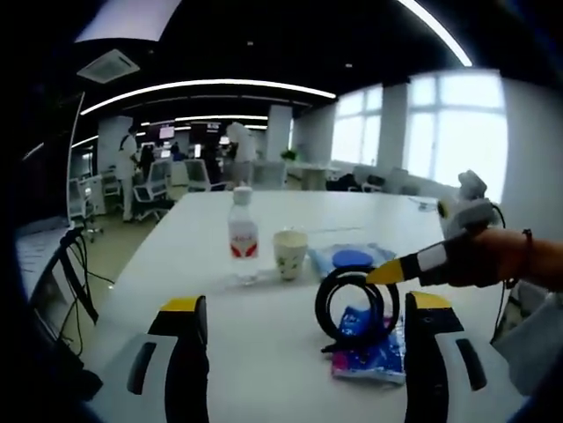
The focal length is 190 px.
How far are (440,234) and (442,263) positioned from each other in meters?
0.693

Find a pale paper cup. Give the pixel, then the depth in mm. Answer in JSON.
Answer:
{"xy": [289, 254], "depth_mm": 330}

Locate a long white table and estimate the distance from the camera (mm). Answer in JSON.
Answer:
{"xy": [264, 352], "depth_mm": 198}

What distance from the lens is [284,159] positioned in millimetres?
3721

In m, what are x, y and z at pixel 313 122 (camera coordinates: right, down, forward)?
(0.403, -2.975, 5.363)

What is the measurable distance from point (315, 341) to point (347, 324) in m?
0.057

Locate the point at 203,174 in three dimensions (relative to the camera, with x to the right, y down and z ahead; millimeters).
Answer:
(-1168, -522, 1990)

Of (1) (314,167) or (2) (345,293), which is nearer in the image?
(2) (345,293)

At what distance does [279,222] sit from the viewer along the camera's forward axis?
25.33 inches

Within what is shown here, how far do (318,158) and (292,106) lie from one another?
1.962 meters

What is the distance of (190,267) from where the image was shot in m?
0.346

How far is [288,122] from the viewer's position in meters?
5.245

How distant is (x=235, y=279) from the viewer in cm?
33.7

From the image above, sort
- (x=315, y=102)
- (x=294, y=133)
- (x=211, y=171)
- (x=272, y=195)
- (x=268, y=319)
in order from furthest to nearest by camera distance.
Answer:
(x=294, y=133)
(x=315, y=102)
(x=211, y=171)
(x=272, y=195)
(x=268, y=319)

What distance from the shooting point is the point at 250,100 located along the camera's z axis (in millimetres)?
4678

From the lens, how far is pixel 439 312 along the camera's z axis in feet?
0.226

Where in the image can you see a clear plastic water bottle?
(242, 245)

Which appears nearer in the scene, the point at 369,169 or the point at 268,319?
the point at 268,319

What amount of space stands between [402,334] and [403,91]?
11.570 feet

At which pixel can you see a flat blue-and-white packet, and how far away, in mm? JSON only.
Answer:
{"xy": [352, 258], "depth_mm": 429}

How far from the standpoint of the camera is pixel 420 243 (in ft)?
1.845
